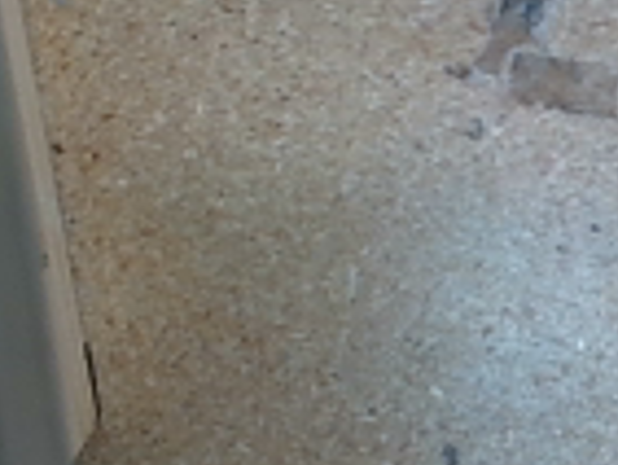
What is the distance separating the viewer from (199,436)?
0.317 metres

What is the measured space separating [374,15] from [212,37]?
0.036 metres

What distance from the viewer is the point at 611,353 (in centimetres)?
30.4

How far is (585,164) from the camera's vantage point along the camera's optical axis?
0.966 feet

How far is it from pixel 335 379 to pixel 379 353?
0.012m

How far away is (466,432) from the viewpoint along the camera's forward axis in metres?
0.311

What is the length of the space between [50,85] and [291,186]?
0.194 ft

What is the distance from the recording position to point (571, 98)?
0.957 ft

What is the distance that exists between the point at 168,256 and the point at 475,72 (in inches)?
3.18

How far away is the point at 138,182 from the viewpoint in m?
0.304

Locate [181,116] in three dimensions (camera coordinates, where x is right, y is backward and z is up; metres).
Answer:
(-0.029, -0.299, 0.026)

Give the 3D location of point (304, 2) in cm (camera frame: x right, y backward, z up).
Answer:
(-0.1, -29.2, 5.0)

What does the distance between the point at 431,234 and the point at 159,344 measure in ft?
0.224

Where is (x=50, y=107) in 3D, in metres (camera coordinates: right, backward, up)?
(-0.059, -0.302, 0.028)

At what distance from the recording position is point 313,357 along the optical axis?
1.017ft

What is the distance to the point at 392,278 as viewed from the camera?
0.304m

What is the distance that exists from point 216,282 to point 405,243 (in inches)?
1.74

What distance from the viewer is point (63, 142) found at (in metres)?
0.303
